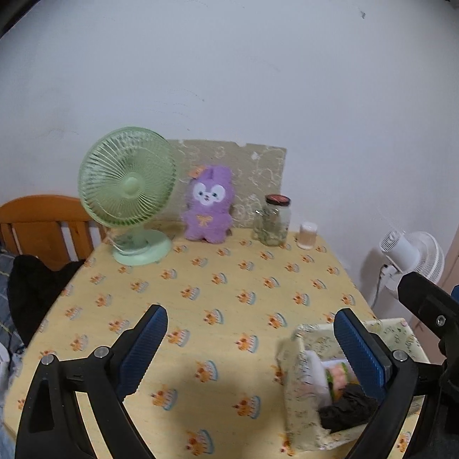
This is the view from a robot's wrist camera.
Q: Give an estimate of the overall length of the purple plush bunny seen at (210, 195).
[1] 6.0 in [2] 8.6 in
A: [2] 8.6 in
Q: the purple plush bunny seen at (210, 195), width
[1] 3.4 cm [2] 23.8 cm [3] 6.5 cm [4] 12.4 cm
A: [4] 12.4 cm
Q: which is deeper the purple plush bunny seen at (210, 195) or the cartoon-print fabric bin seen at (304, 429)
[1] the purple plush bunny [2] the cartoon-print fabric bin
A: [1] the purple plush bunny
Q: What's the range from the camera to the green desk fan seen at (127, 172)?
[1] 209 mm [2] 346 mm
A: [2] 346 mm
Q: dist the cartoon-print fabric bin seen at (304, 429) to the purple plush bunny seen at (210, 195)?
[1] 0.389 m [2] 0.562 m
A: [2] 0.562 m
